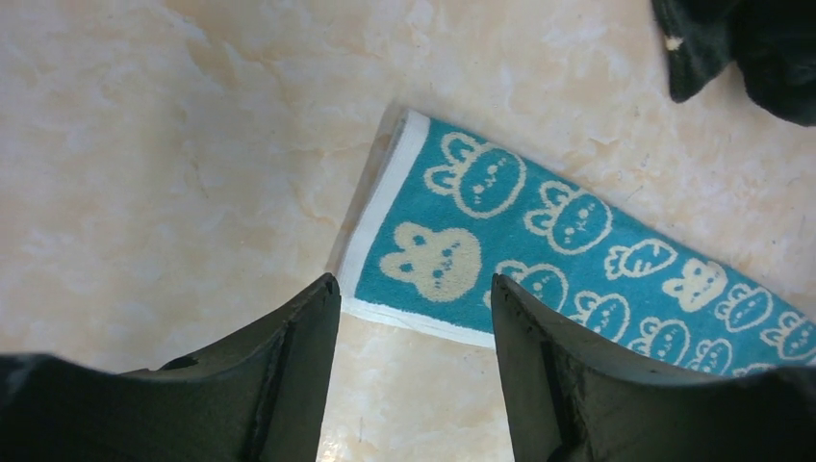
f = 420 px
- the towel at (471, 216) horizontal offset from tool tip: Right 0.036 meters.
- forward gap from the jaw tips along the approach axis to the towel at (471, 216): 0.095 meters.
